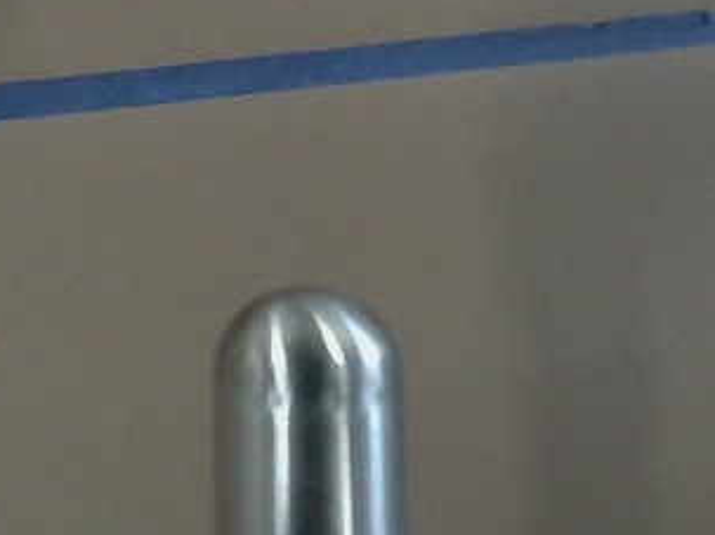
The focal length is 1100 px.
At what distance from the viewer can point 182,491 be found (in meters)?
0.268

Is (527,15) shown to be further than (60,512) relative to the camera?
Yes

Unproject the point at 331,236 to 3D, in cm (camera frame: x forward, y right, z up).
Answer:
(27.8, -0.7, 0.8)

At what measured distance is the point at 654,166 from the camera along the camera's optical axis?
29.1 cm

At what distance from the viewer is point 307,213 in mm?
277

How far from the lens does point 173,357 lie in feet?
0.886

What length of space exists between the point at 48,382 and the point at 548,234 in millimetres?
131

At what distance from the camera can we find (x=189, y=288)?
0.891ft

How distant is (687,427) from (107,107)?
16.6 centimetres

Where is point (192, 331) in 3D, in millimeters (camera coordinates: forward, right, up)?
(271, -41, -16)

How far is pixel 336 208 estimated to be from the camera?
0.913 ft

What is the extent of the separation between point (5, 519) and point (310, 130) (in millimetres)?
121

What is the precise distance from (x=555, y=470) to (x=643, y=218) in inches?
2.65

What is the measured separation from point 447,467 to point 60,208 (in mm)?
115

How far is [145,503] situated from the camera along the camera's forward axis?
0.874 feet

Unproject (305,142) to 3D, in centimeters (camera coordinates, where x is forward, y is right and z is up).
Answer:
(27.8, -1.3, 3.2)

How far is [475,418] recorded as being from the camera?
0.280 meters

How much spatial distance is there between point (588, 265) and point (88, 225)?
4.98 inches

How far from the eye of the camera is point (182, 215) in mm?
273

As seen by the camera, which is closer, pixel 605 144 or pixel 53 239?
pixel 53 239

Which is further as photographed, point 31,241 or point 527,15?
point 527,15
